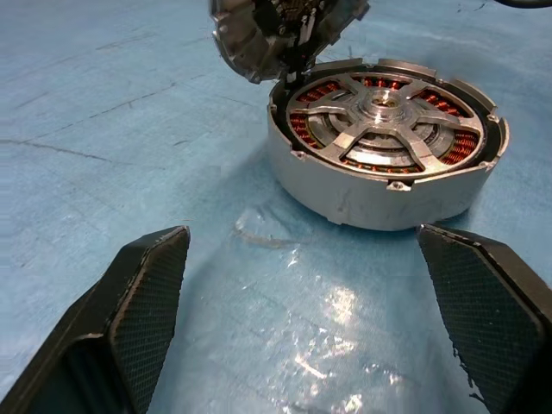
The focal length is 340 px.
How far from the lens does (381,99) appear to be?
0.145 meters

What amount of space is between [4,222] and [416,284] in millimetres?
161

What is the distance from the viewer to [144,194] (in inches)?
5.77

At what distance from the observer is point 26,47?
0.831 ft

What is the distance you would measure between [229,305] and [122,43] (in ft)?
0.801

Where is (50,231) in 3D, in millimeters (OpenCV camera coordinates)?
(-89, 9, 131)

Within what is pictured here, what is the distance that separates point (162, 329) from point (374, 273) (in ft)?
0.246

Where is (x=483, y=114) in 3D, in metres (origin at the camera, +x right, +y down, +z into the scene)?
(0.087, -0.040, 0.139)

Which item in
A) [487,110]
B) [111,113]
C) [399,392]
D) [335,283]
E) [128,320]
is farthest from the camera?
[111,113]

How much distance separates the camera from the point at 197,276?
0.392 feet

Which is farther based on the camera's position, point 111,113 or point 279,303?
point 111,113

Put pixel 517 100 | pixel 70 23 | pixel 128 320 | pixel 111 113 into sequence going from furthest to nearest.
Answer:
pixel 70 23
pixel 517 100
pixel 111 113
pixel 128 320

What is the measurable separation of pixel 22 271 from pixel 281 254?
93 mm

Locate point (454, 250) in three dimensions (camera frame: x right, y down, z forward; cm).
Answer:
(4.4, 1.0, 8.2)

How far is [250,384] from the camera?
9.6 cm

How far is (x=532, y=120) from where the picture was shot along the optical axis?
196 mm

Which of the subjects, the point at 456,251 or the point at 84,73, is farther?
the point at 84,73

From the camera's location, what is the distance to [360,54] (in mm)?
254

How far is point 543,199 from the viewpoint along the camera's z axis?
5.88 inches

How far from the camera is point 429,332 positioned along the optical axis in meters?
0.107

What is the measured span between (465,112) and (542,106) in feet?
0.357

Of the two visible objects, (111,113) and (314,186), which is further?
(111,113)
